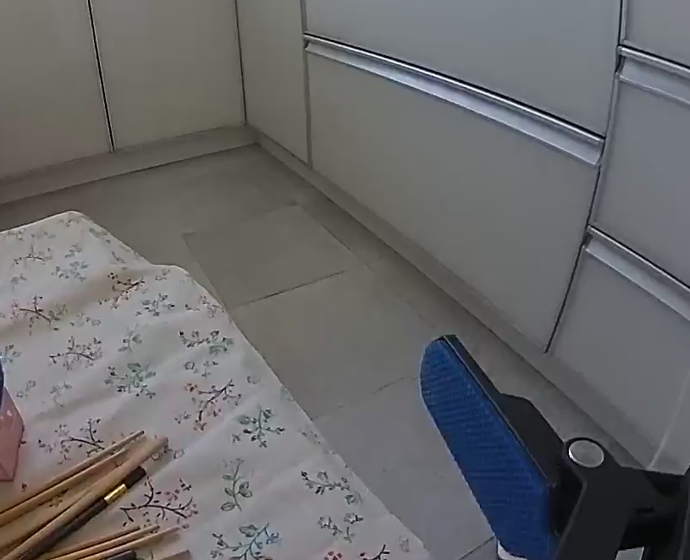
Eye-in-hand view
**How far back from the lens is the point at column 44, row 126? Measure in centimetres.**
116.2

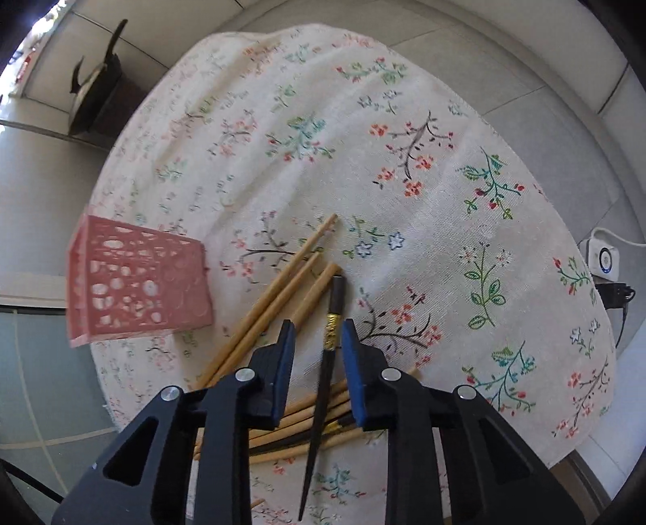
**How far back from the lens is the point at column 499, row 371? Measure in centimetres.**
10.0

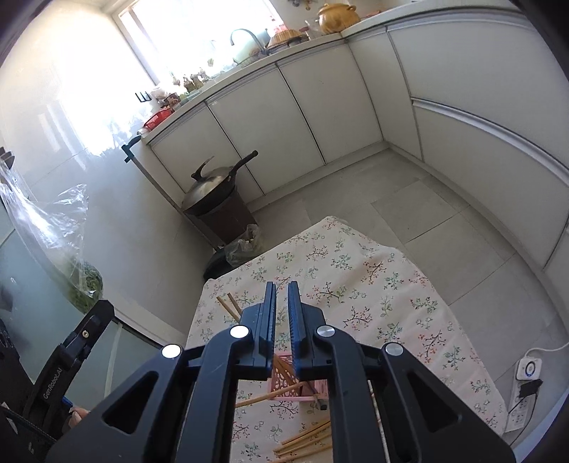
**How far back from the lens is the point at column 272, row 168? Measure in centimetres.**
120.0

